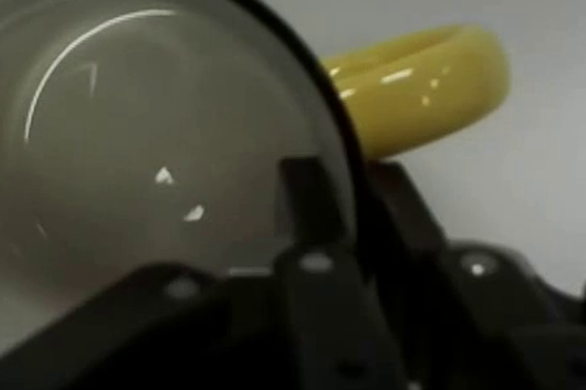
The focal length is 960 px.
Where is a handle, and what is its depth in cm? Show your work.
Position in the image: (428, 86)
Opposite edges: (348, 111), (505, 57)
Span in the image = sqrt((505 - 348)^2 + (111 - 57)^2) = 166 px
True span ≈ 3.3 cm
Distance from the camera = focal length * true span / span in the image = 960 * 3.3 / 166 = 19.1 cm
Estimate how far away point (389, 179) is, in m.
0.16
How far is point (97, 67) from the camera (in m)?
0.21
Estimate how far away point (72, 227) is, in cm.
21.2
